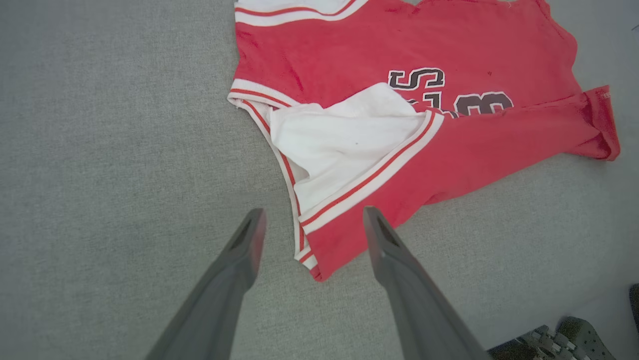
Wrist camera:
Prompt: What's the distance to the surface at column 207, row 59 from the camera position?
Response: around 23.7 cm

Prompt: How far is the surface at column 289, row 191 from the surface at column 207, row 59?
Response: around 15.3 cm

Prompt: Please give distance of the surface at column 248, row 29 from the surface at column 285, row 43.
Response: around 3.8 cm

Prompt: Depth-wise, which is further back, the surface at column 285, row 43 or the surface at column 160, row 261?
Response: the surface at column 285, row 43

